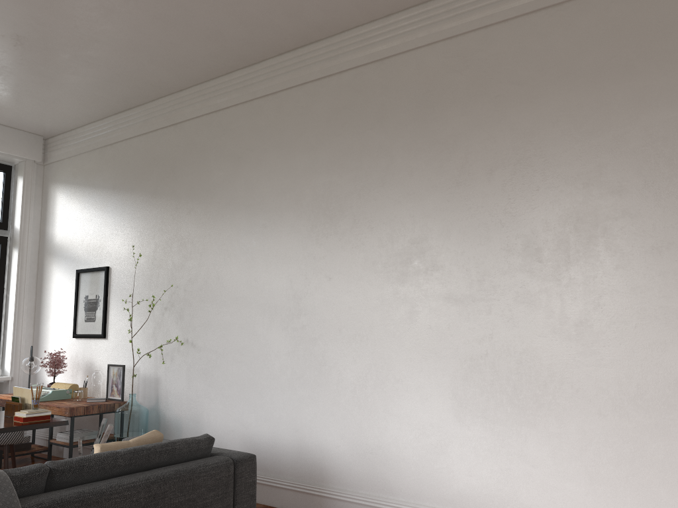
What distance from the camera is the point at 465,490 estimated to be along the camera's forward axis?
4.00 meters

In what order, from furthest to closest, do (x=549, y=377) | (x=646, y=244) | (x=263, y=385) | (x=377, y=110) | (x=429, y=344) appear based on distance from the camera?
(x=263, y=385) > (x=377, y=110) > (x=429, y=344) > (x=549, y=377) > (x=646, y=244)

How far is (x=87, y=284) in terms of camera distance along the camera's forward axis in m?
6.90

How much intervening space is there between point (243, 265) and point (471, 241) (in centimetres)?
223

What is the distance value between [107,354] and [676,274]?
5602 millimetres

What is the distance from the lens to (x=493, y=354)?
3.98 metres

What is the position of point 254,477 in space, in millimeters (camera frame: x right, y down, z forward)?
(-559, 1395, 3888)

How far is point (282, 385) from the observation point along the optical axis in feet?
16.5

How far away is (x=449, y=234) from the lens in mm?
4250

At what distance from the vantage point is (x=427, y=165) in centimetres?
442

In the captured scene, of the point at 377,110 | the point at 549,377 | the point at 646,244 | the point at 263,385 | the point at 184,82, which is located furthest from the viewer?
the point at 184,82

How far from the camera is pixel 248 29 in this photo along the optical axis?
195 inches

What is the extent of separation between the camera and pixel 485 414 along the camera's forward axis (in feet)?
13.0

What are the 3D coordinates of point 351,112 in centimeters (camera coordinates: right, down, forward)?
(10, -128, 488)

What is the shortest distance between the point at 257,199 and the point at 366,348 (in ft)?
5.90

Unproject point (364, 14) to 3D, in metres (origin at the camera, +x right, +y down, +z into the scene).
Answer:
(0.20, -2.03, 4.72)

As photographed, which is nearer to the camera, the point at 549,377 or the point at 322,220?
the point at 549,377

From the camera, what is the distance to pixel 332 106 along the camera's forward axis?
5008 mm

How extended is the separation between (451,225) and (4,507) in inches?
124

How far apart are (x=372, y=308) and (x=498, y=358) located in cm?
106

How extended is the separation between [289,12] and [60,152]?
4.28 m

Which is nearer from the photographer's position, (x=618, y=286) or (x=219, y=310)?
(x=618, y=286)

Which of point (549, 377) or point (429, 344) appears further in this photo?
point (429, 344)
